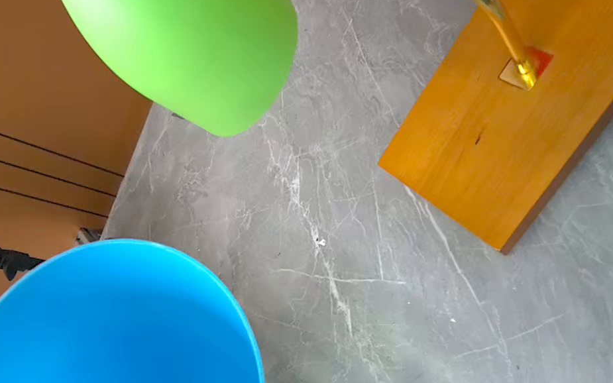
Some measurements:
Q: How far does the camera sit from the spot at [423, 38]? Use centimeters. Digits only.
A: 40.6
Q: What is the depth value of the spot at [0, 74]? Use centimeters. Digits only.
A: 59.6
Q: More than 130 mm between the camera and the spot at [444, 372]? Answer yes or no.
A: yes
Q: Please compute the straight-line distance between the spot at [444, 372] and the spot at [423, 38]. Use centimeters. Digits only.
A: 26.1
